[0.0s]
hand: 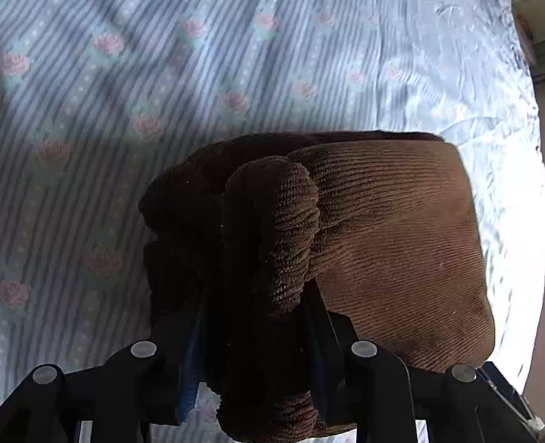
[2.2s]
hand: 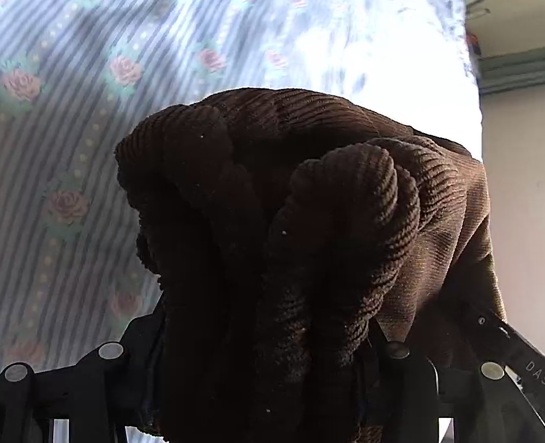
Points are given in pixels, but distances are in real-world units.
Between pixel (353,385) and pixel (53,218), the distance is 0.156 meters.
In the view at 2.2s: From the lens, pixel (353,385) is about 0.077 meters away.
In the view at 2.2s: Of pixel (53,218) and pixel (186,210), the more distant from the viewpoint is pixel (53,218).
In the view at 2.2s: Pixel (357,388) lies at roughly 0.076 meters from the camera.
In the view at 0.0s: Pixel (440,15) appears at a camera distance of 0.438 meters.
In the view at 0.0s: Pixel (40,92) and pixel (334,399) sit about 0.215 meters from each other.
